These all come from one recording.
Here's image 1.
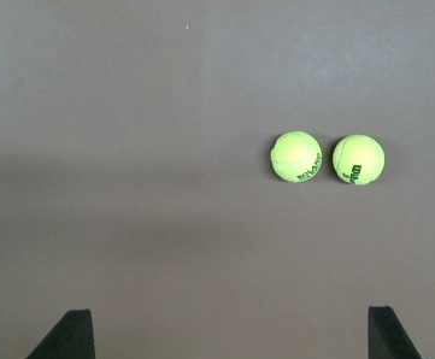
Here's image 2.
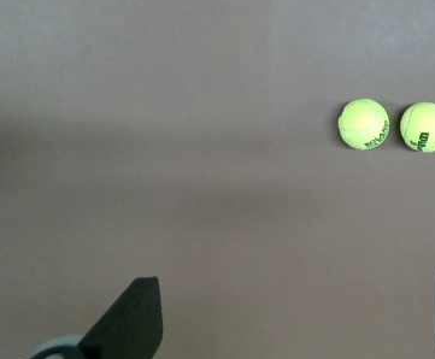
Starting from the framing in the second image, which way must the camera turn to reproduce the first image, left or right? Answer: right
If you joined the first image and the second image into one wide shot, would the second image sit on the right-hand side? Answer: no
